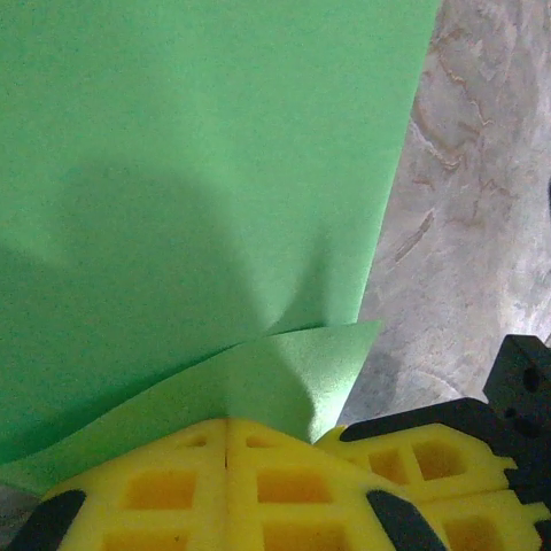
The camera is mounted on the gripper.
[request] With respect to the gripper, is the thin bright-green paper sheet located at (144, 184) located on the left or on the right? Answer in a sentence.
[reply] To reach the thin bright-green paper sheet located at (144, 184), the hand has to go left.
